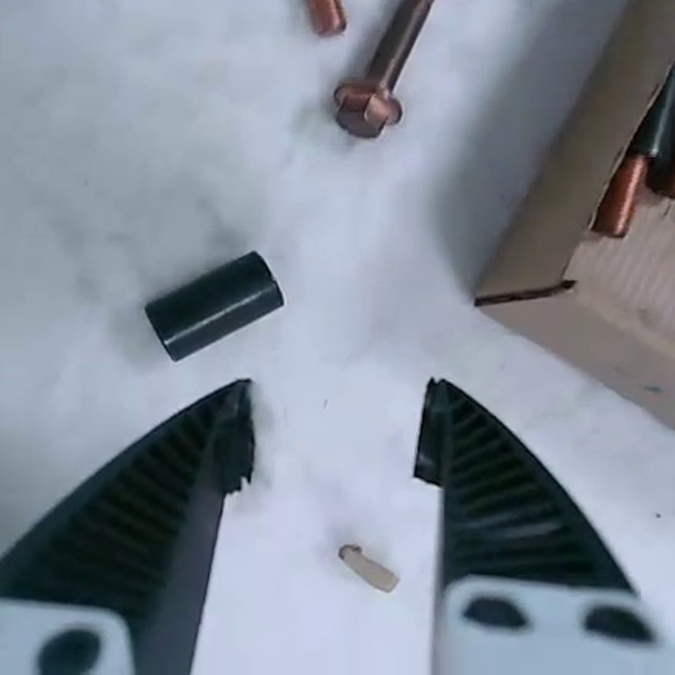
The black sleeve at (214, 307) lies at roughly 183 millimetres from the camera.
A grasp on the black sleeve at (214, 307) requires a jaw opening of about 17 millimetres.
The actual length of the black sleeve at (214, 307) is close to 33 millimetres.
